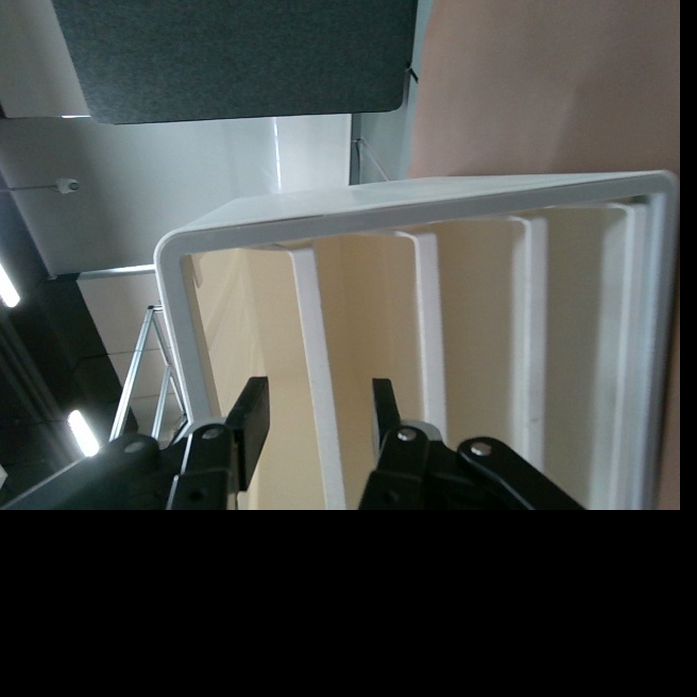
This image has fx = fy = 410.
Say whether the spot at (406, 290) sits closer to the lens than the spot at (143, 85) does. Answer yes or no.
yes
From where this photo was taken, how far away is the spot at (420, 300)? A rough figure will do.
about 0.23 metres
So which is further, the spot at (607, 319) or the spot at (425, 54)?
the spot at (425, 54)
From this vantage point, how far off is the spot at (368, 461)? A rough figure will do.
about 0.28 metres
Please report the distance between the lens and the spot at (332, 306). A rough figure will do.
about 0.28 metres
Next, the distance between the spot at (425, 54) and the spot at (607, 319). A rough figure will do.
about 0.47 metres
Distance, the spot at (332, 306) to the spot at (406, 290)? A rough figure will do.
about 0.06 metres
